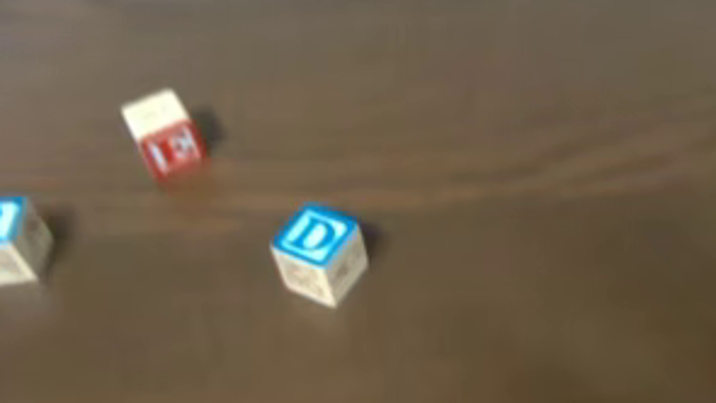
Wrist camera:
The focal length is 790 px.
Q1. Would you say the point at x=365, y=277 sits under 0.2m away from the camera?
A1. No

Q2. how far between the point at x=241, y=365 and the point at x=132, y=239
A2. 0.104m

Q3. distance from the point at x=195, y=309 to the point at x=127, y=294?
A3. 0.037m

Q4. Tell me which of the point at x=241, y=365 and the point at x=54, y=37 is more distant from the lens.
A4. The point at x=54, y=37

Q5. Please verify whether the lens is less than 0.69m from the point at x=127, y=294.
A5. Yes

